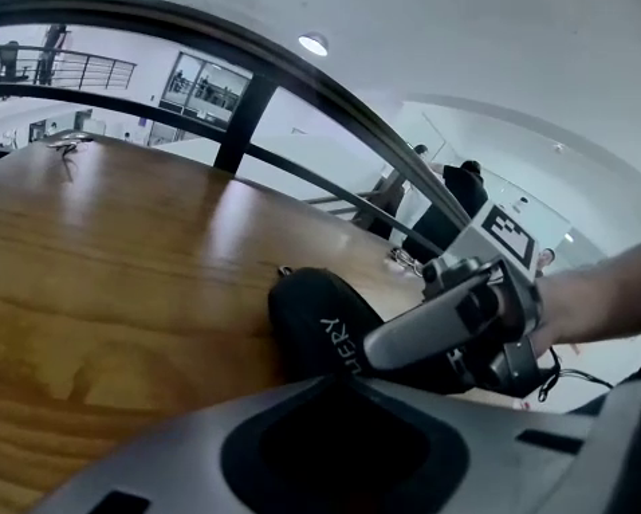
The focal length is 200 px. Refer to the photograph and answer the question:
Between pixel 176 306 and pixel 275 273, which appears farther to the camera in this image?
pixel 275 273

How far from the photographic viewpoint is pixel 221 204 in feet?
0.908

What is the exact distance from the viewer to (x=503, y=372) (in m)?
0.105

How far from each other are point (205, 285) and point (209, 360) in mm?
66

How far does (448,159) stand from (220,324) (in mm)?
4762

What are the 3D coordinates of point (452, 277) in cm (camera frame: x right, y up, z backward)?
(11.3, -1.6, -15.3)

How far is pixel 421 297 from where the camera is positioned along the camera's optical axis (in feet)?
1.403

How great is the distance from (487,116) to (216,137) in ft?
8.139

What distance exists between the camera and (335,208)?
7.894 feet

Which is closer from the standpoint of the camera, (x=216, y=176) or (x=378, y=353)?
(x=378, y=353)

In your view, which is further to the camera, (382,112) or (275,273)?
(382,112)

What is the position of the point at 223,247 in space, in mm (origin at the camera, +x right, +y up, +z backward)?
(-105, 11, -209)

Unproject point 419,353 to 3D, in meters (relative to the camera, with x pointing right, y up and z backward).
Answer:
(0.060, -0.059, -0.107)

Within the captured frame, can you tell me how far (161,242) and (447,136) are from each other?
4.509 m

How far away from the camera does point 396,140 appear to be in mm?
524

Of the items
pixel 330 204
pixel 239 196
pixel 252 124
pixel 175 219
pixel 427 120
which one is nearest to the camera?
pixel 175 219

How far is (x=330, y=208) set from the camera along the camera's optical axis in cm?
238.4

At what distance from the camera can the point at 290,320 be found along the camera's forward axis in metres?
0.144

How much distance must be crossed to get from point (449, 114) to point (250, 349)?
14.341 feet

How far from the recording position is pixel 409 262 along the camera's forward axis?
569 millimetres

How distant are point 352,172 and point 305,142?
63.1cm

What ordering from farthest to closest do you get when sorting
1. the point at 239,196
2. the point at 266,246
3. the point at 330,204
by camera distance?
the point at 330,204, the point at 239,196, the point at 266,246

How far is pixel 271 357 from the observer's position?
140 mm
